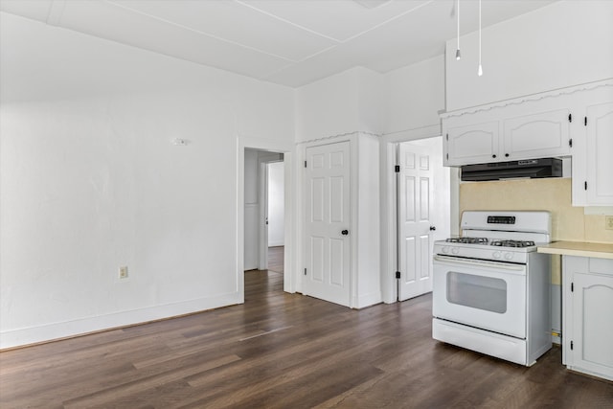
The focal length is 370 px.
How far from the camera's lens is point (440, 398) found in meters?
2.39

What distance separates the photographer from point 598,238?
3.04m

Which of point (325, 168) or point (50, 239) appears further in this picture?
point (325, 168)

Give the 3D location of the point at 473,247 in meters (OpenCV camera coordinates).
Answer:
(1.42, 0.37, 3.12)

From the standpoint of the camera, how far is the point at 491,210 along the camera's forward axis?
3.69m

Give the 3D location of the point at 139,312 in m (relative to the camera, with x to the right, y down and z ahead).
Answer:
(-1.78, 1.15, 3.92)

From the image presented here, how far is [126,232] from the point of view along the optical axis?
385 cm

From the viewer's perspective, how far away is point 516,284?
284 cm

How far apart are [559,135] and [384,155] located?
79.1 inches

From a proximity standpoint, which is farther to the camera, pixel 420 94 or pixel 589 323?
pixel 420 94

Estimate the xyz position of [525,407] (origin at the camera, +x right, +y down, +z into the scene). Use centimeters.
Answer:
(136, 127, 229)

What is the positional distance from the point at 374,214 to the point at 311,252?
1.03 meters

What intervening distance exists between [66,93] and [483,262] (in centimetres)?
408

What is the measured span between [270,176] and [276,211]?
3.43 ft

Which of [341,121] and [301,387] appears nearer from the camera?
[301,387]

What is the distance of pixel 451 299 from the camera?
325 cm

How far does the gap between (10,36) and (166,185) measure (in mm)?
1855

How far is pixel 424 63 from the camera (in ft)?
14.2

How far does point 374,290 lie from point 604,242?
2409 millimetres

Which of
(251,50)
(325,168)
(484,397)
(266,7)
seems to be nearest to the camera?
(484,397)

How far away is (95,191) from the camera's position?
3664 mm

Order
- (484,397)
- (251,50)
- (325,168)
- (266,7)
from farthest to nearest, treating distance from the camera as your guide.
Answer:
(325,168) → (251,50) → (266,7) → (484,397)
